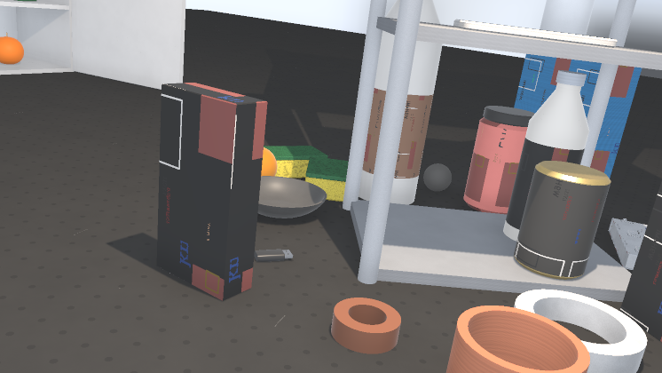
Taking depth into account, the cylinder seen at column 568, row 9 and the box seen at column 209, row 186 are 43.8 centimetres apart.
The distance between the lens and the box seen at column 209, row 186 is 48.4 centimetres.
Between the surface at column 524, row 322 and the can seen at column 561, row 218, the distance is 17.5 centimetres.
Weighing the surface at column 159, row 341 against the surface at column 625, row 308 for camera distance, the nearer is the surface at column 159, row 341.
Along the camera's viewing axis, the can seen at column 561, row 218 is 58.5 centimetres out.
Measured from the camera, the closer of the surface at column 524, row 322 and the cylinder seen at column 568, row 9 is the surface at column 524, row 322.
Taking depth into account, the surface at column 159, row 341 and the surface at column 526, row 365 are 28.6 centimetres apart.
